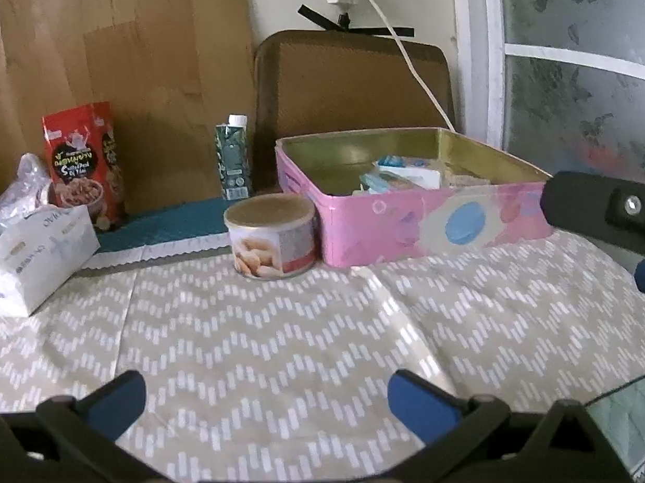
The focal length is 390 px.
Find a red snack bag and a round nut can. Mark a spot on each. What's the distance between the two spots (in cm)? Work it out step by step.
Red snack bag: at (83, 169), depth ≈ 46.2 cm
Round nut can: at (271, 242), depth ≈ 32.3 cm
Difference across the image ≈ 27.9 cm
Depth difference = 46.2 - 32.3 = 13.9 cm
Total distance = sqrt(difference across the image^2 + depth difference^2) = sqrt(27.9^2 + 13.9^2) = 31.2 cm
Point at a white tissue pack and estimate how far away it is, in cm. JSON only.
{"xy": [28, 258], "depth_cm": 32.9}
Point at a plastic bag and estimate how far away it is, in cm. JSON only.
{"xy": [18, 188], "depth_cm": 50.5}
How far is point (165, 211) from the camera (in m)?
0.555
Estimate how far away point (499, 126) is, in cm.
59.3
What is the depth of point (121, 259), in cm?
41.1
